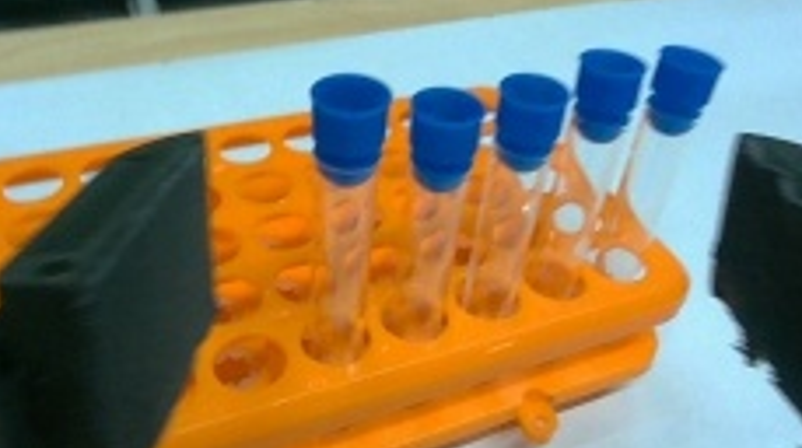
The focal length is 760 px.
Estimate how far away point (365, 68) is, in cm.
40.9
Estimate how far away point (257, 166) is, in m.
0.254
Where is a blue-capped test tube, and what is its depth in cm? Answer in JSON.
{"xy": [351, 96], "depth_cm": 15.8}
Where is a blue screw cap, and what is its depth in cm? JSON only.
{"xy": [534, 96], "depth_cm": 17.7}
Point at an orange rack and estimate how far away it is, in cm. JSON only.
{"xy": [288, 425], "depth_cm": 18.3}
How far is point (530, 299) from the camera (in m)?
0.214
